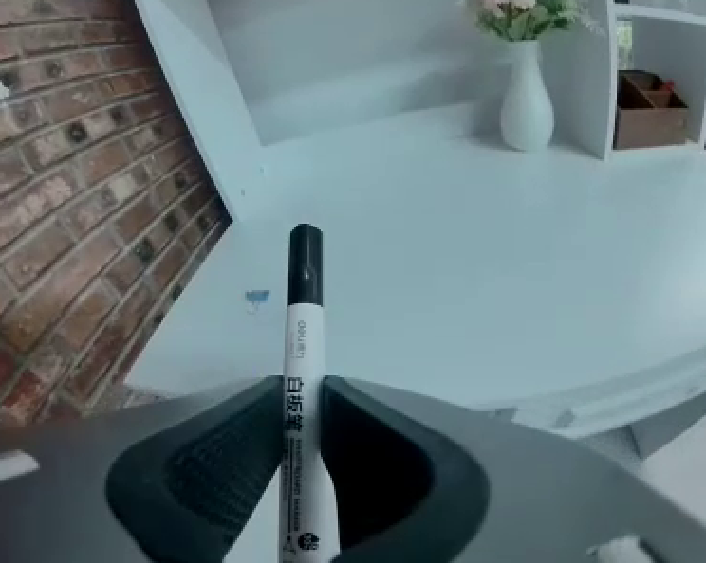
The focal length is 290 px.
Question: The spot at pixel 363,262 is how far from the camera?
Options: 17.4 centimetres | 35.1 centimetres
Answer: 35.1 centimetres

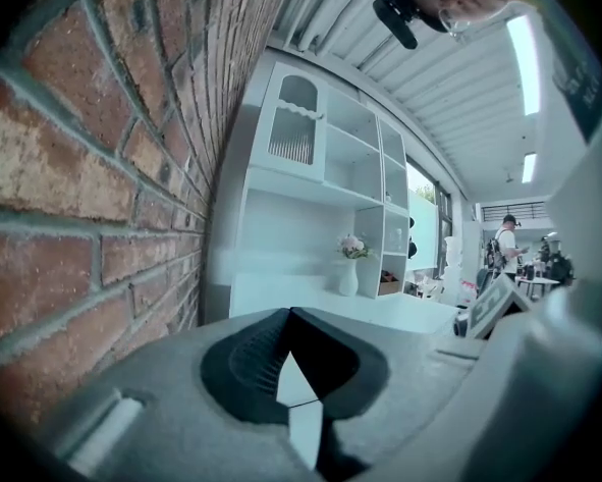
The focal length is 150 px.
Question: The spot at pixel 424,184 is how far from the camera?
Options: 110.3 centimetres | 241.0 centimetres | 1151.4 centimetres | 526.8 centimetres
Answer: 241.0 centimetres

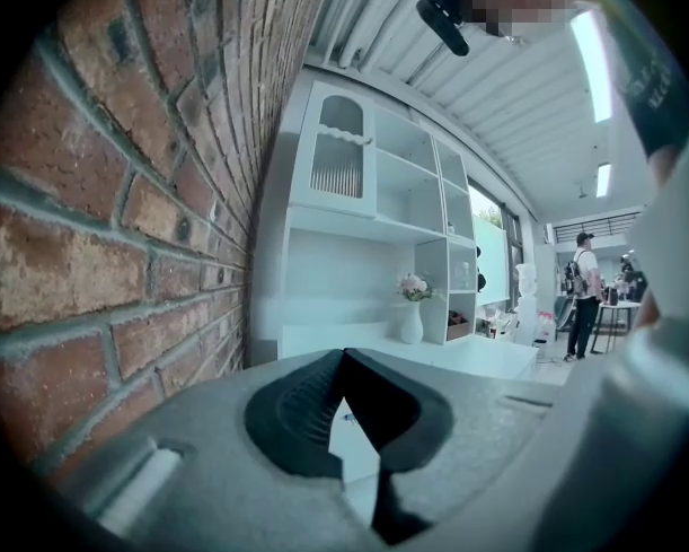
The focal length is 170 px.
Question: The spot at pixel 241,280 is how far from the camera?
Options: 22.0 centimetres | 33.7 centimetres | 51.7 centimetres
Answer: 51.7 centimetres

